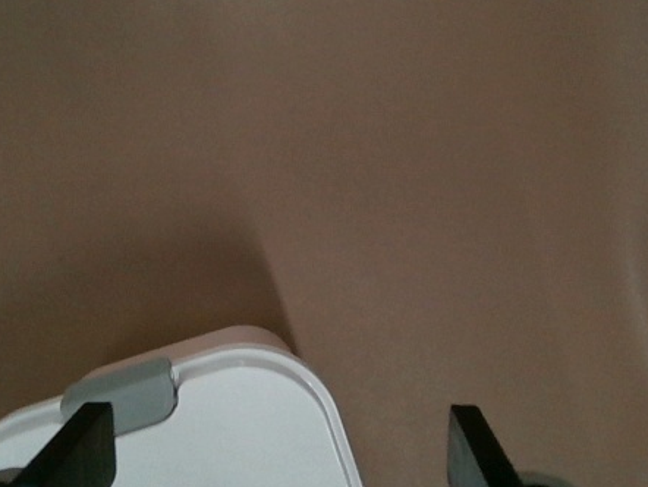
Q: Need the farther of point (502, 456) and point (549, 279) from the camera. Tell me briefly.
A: Point (549, 279) is the farther one.
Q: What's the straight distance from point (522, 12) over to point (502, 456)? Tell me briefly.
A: 0.453 metres
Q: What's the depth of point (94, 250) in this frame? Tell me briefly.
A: Estimated at 0.468 metres.
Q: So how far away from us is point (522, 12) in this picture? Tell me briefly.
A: Point (522, 12) sits about 0.481 metres away.
